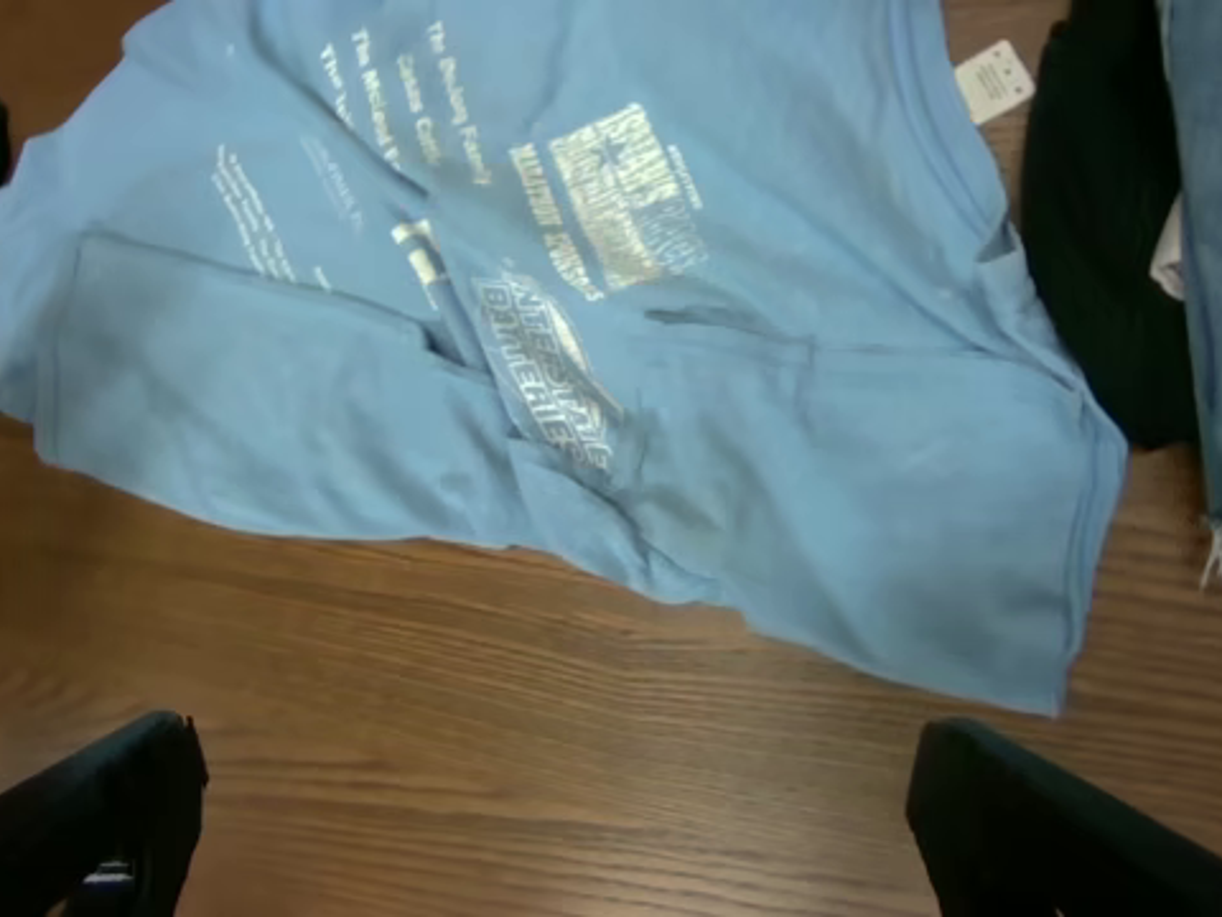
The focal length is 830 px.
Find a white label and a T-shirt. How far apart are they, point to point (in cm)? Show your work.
White label: pixel (996, 80), depth ~ 32.9 cm
T-shirt: pixel (543, 276), depth ~ 41.0 cm
Difference across the image ~ 19.3 cm
Depth difference = 41.0 - 32.9 = 8.1 cm
Distance = sqrt(difference across the image**2 + depth difference**2) = sqrt(19.3**2 + 8.1**2) = 20.9 cm
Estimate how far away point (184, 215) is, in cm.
50.9
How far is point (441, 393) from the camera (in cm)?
43.1
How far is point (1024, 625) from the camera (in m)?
0.325
